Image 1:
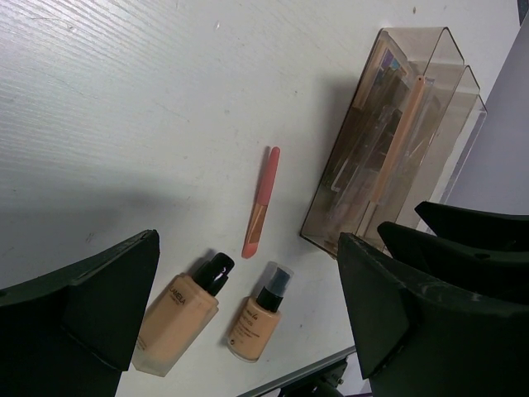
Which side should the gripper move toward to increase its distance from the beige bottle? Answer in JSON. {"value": "right"}
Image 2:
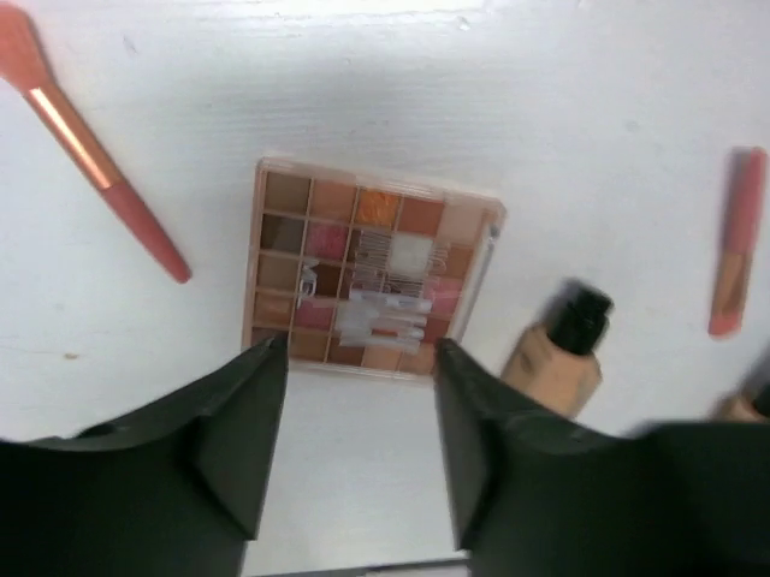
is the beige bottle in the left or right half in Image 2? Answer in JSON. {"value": "right"}
